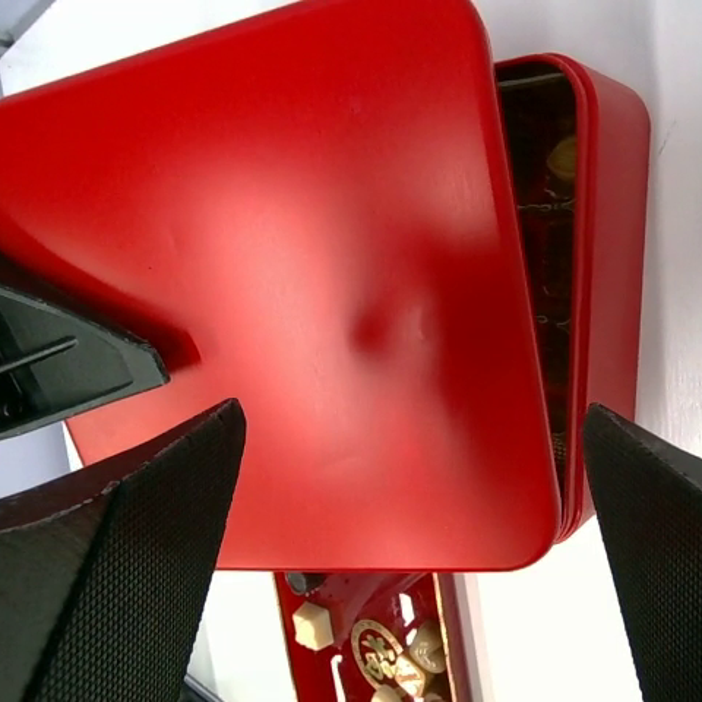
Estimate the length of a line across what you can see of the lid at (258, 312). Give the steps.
Physical size: about 17.6 cm
Edges: (213, 32), (300, 569)
Apparent size = sqrt((300 - 213)^2 + (569 - 32)^2) = 544 px
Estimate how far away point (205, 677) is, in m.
0.581
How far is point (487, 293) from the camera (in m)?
0.161
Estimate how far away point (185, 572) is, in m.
0.114
